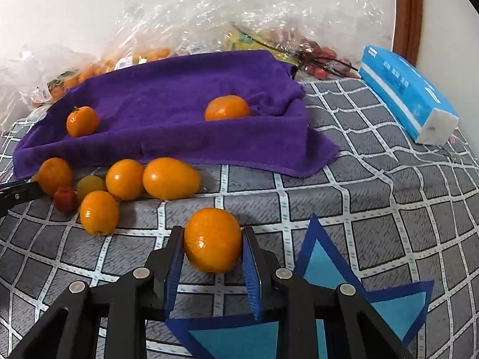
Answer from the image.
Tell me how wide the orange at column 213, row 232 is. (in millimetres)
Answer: 30 mm
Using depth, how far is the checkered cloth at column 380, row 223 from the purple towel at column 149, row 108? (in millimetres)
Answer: 277 mm
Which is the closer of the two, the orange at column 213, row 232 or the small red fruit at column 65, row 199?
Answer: the orange
